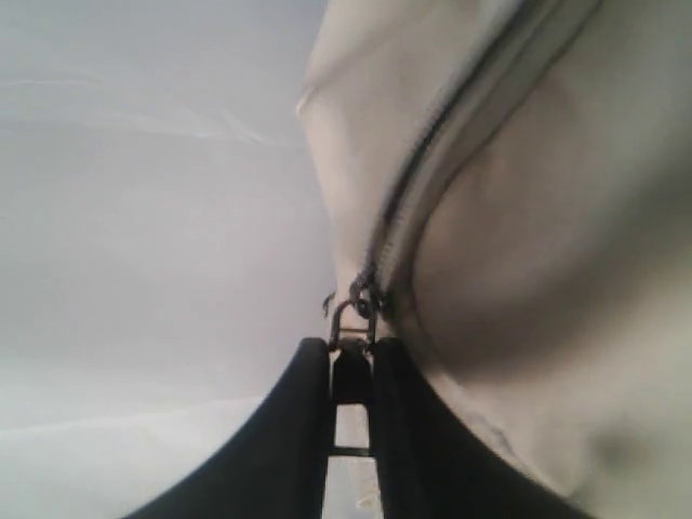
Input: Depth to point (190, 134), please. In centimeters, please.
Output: 44
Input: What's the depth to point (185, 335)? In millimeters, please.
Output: 436
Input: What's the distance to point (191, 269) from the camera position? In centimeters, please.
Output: 44
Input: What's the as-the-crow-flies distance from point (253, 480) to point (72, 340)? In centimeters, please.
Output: 39
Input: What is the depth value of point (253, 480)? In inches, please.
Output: 3
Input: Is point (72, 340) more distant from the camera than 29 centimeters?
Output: Yes
